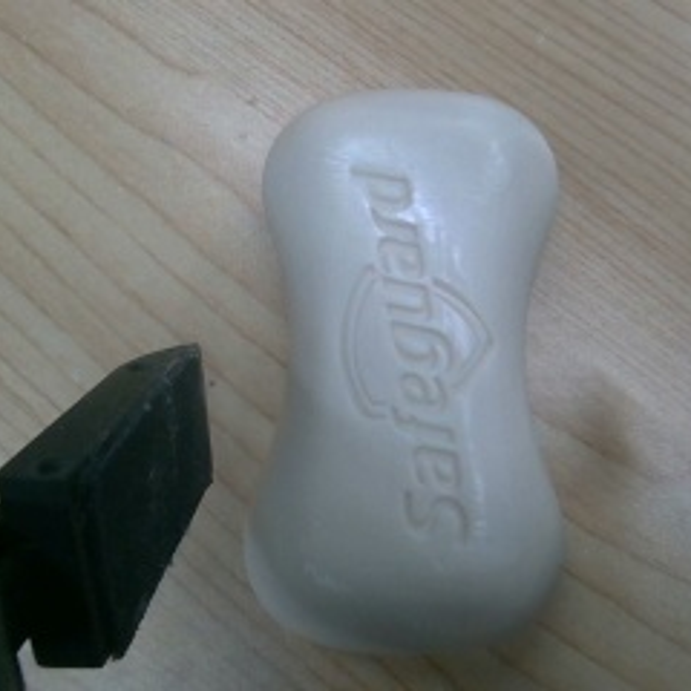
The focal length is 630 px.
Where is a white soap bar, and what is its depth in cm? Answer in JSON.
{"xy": [404, 531], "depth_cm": 8.9}
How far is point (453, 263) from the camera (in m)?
0.096
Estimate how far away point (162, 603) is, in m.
0.117
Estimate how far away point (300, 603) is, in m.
0.093
